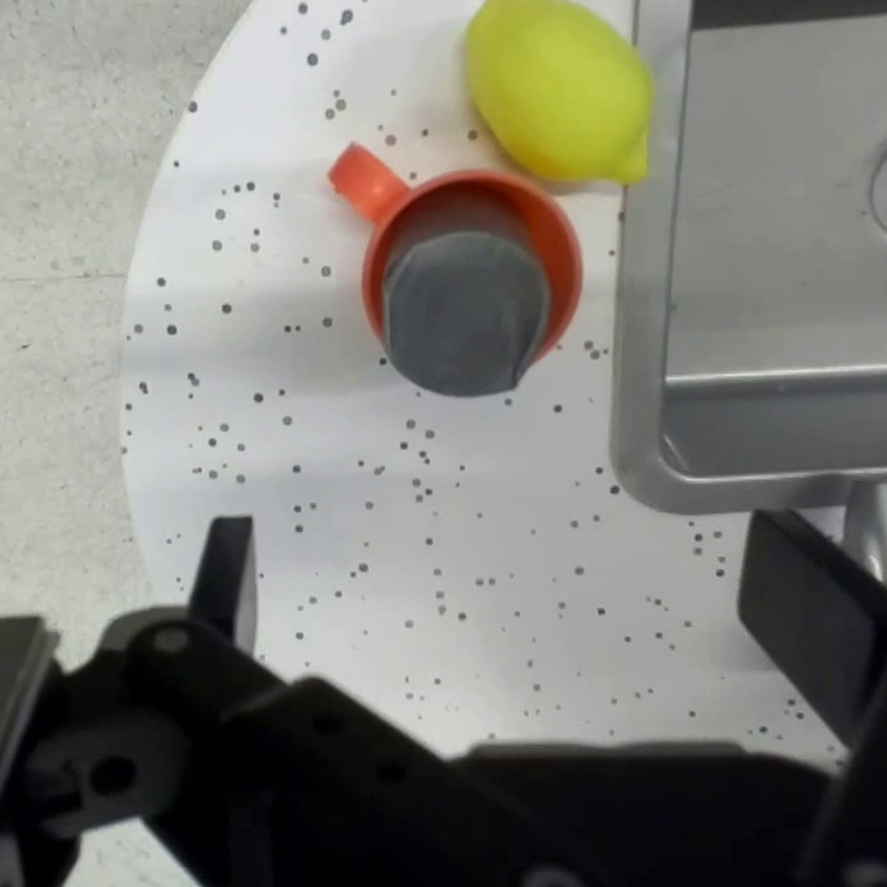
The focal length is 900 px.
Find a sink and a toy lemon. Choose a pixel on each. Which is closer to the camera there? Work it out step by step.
Sink: pixel (644, 357), depth ≈ 28.2 cm
Toy lemon: pixel (557, 89), depth ≈ 22.7 cm
Compare the depths: 22.7 < 28.2
Answer: toy lemon
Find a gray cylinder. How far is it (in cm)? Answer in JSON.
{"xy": [465, 314], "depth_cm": 21.1}
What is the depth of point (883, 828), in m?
0.075
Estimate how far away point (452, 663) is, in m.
0.336
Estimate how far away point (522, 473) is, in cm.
30.3
